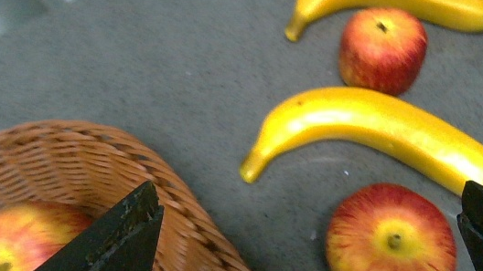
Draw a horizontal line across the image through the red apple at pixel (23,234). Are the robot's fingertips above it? Yes.
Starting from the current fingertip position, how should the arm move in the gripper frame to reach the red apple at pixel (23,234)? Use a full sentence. To land the fingertips on the red apple at pixel (23,234), translate the gripper 138 mm to the left, 82 mm down and 54 mm forward.
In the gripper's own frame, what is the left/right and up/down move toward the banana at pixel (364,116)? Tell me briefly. Go 59 mm to the right and 65 mm down.
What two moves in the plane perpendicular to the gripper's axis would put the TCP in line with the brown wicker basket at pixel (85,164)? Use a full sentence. Move the gripper 133 mm to the left and 85 mm down.
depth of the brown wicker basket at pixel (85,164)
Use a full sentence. The camera is separated from the brown wicker basket at pixel (85,164) by 246 mm.
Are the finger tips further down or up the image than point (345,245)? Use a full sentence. The finger tips are further up in the image.
